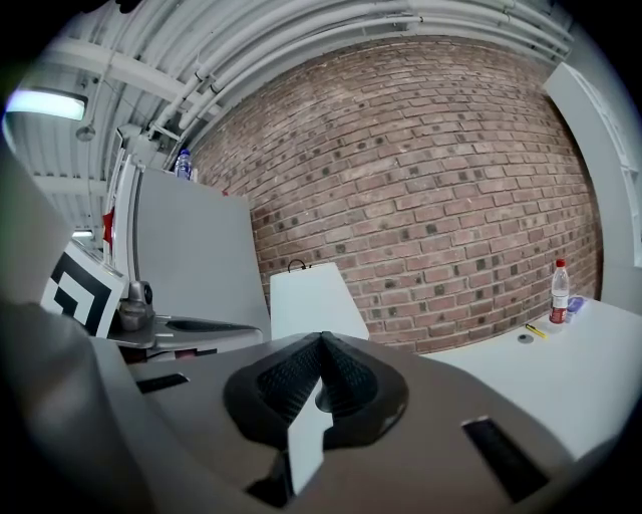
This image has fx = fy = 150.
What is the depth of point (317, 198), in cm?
63.4
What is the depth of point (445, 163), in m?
0.440
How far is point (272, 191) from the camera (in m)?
0.716
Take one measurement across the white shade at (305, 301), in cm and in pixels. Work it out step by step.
True size ≈ 15.2 cm
Edges: (271, 301), (353, 301)
Apparent size = 353 − 271 = 82 px
